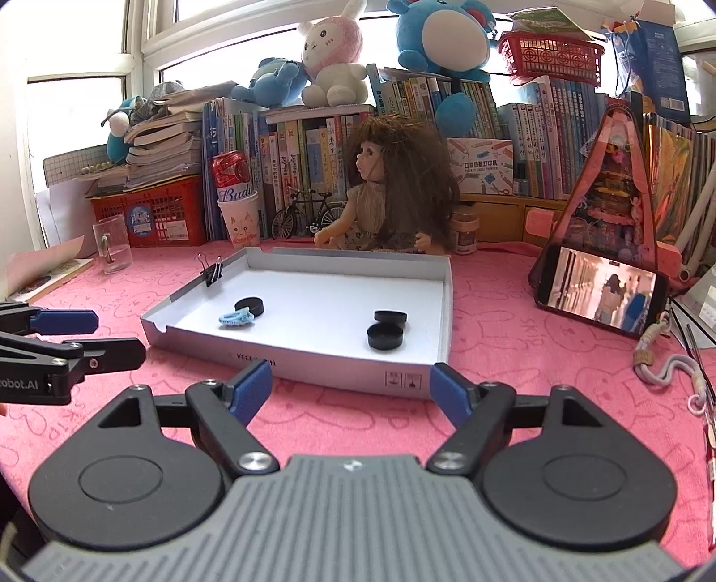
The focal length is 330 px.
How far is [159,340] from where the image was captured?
29.9 cm

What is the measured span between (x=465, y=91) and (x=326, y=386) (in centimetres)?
54.4

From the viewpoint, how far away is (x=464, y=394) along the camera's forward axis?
0.316 ft

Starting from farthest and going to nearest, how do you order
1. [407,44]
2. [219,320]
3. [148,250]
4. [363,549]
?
1. [148,250]
2. [407,44]
3. [219,320]
4. [363,549]

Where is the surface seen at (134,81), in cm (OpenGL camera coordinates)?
(-68.5, 63.6, -72.5)

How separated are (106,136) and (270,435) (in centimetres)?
99.8

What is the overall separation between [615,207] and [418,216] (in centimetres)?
27.3

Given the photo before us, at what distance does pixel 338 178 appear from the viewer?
61.2 cm

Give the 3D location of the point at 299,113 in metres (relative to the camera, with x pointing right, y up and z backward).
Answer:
(-0.104, 0.323, -0.566)

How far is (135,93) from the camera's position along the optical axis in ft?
2.445

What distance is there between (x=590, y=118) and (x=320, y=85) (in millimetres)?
534

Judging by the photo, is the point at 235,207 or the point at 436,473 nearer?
the point at 436,473

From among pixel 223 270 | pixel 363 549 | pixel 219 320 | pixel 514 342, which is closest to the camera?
pixel 363 549

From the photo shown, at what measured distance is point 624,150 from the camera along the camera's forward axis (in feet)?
0.841

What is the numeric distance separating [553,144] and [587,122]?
0.100 meters

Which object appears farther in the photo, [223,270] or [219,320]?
[223,270]

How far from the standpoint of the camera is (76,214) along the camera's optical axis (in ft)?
2.072

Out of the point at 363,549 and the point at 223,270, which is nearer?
the point at 363,549

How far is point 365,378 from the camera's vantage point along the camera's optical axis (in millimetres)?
243

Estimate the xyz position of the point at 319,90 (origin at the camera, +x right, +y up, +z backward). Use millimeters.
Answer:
(-69, 383, -576)

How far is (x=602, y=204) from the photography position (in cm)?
30.5

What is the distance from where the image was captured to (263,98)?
0.590 meters

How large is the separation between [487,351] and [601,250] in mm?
197
